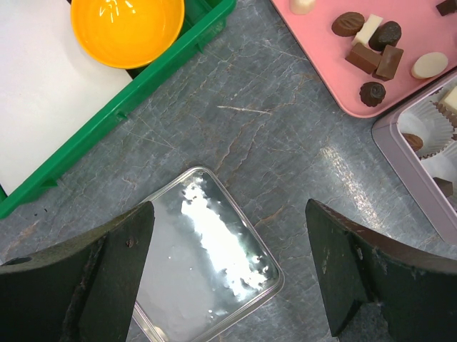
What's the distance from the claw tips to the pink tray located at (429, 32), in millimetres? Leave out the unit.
352
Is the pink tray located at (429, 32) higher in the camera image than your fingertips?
yes
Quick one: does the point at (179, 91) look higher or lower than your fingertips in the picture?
higher
